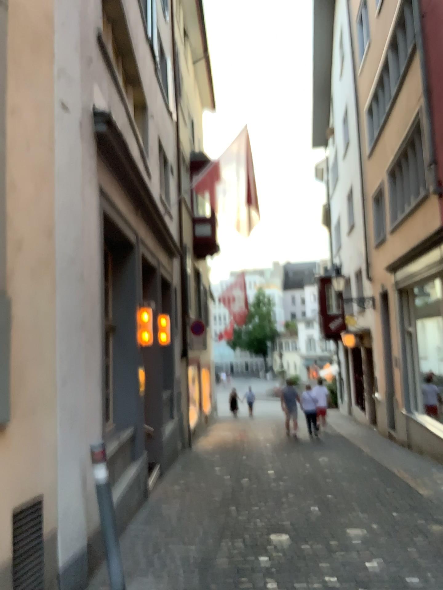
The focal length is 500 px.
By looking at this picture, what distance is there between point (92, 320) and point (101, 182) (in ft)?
4.60

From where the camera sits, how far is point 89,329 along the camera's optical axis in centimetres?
417

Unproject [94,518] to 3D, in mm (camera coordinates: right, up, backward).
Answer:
(-908, -1660, -3590)

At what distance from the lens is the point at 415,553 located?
3.82m

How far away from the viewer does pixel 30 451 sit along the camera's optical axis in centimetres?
299

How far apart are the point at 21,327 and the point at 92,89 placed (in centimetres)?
246

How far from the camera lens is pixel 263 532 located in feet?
14.3

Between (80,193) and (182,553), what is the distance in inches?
120

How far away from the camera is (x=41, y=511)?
307cm

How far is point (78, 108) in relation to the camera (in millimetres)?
3922

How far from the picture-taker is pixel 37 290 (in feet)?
10.2

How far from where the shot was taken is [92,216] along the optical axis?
14.2 feet

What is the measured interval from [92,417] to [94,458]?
1.87ft

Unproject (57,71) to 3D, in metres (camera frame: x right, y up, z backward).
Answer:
(-1.16, 1.54, -3.53)

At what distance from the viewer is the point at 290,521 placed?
456 cm

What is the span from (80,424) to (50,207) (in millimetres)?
1621

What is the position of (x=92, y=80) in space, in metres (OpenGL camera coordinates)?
(-1.13, 1.83, -4.38)
